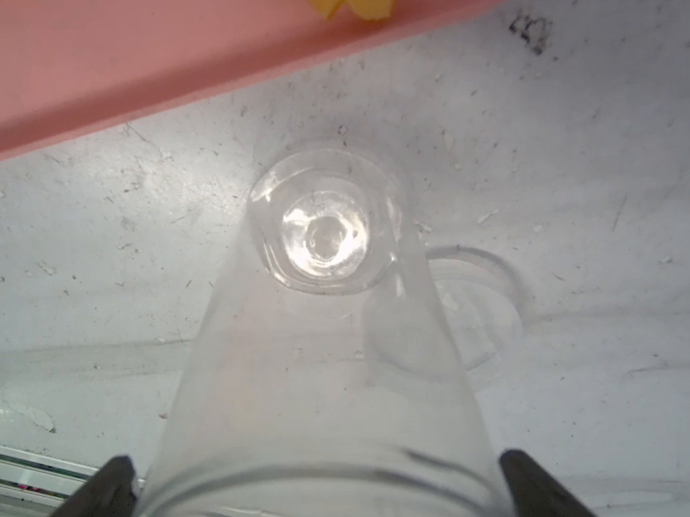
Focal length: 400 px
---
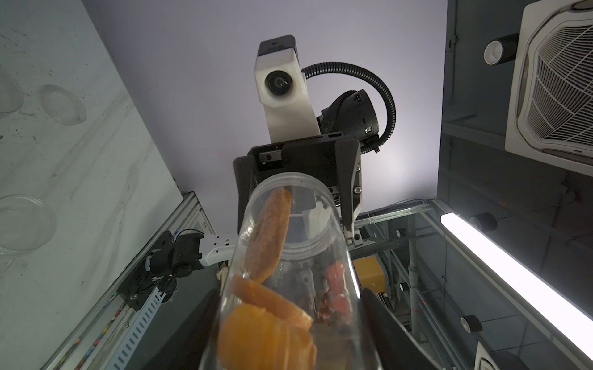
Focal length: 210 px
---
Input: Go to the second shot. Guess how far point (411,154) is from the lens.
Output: Maybe 29 inches.
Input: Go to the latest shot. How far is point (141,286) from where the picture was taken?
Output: Estimated at 19 inches.
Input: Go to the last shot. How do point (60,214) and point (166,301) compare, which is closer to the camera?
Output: I'd say point (60,214).
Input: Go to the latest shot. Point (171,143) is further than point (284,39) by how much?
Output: Point (171,143) is farther by 22 inches.
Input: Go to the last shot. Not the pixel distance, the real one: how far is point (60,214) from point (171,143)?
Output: Roughly 16 inches in a straight line.
